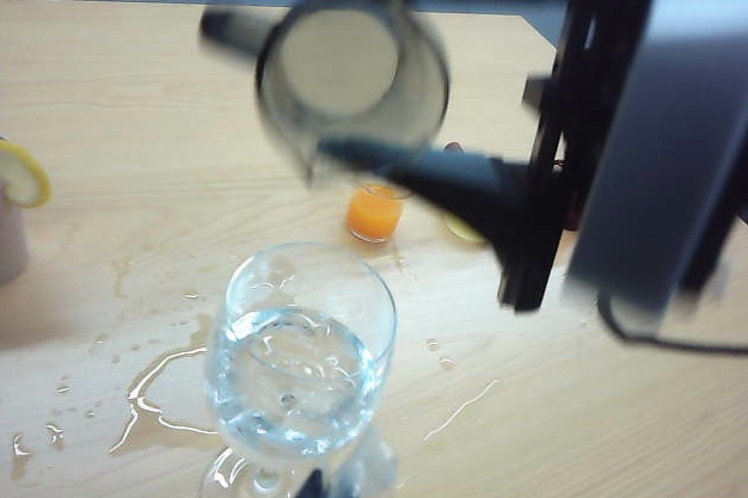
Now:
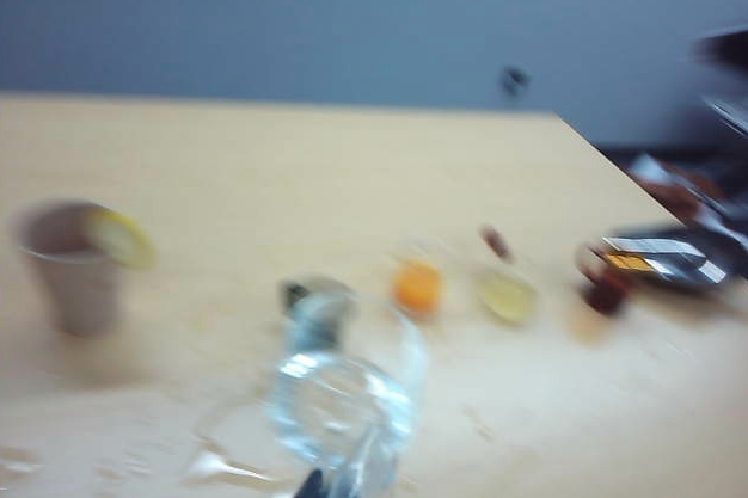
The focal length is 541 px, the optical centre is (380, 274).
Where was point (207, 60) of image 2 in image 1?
out of view
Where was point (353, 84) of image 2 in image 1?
out of view
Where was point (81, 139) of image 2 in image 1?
out of view
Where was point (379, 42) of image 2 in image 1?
out of view
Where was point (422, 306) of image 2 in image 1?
[379, 233]
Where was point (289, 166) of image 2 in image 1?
[218, 70]
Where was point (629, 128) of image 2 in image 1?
hidden
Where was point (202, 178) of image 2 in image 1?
[112, 87]
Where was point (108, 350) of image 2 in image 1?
[11, 302]
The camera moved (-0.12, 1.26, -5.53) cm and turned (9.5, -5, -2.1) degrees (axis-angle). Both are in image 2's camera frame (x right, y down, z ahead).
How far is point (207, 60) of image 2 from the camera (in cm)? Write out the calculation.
Same point in image 1: out of view, so can't triangulate
Estimated depth ~ 172.5 cm
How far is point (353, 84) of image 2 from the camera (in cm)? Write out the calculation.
Same point in image 1: out of view, so can't triangulate
Estimated depth ~ 201.3 cm
